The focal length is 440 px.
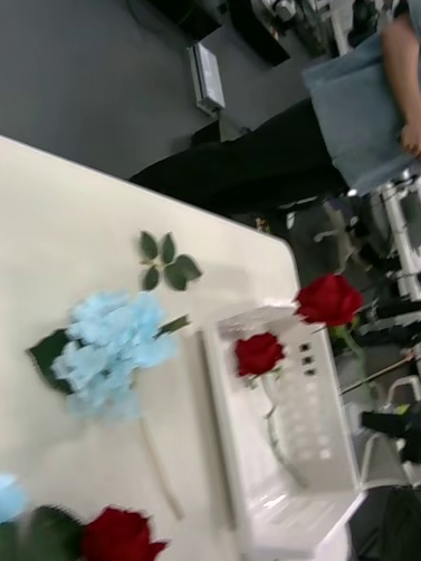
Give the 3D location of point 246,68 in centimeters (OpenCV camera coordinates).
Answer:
(26.5, -159.0, 329.6)

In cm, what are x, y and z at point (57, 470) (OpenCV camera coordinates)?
(-15.8, 19.6, 44.0)

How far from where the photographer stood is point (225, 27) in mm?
3172

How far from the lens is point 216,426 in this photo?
679 mm

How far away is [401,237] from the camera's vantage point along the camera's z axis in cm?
273.8

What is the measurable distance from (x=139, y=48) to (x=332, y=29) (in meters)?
4.712

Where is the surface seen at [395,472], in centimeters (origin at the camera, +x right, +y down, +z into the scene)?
(71.8, 74.7, 171.5)

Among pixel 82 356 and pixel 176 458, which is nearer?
pixel 82 356

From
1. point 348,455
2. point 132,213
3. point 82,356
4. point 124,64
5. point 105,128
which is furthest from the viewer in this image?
point 124,64

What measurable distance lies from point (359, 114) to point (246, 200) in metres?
0.410

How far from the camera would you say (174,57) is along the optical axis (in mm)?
2453

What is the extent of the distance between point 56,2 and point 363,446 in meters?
2.214

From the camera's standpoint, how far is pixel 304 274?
127.95 inches

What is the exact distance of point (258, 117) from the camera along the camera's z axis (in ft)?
10.665

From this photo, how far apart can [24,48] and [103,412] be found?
1.547 meters

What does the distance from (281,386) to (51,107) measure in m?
1.335

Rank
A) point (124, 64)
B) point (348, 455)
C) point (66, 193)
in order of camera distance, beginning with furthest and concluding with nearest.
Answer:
point (124, 64), point (348, 455), point (66, 193)

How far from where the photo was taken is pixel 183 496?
1.906ft

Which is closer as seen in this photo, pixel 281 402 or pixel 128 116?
pixel 281 402

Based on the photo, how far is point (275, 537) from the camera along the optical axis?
2.092 feet

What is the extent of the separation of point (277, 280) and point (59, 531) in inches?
27.88

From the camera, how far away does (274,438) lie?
0.791 m

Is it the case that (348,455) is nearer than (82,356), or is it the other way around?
(82,356)
